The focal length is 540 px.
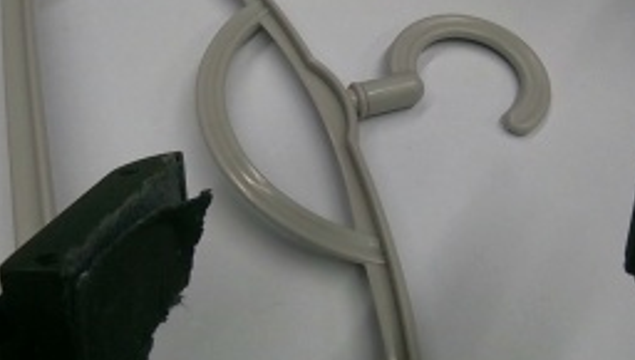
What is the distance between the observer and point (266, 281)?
7.04 inches

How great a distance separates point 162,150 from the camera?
0.208 metres

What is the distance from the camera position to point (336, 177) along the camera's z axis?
20.1 centimetres

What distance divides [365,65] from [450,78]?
3.7 centimetres

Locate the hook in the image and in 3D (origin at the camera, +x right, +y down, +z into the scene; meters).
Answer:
(509, 50), at (0.085, -0.057, 0.230)

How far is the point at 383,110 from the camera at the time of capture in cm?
21.2

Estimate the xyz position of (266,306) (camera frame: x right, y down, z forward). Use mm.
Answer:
(-16, 40, 174)

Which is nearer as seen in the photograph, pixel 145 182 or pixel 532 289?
pixel 145 182

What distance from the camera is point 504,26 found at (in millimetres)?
246

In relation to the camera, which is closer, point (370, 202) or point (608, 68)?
point (370, 202)

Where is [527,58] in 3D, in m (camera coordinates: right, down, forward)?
(0.092, -0.053, 0.227)

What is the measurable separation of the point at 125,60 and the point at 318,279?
0.130 meters

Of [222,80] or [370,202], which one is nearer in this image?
[370,202]

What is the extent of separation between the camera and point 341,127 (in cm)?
20.9

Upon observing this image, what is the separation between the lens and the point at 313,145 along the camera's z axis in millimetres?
209

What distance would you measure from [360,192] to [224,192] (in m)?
0.049

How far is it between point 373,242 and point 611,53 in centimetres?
15.0

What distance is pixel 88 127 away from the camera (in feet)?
0.705

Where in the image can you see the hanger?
[326, 105]
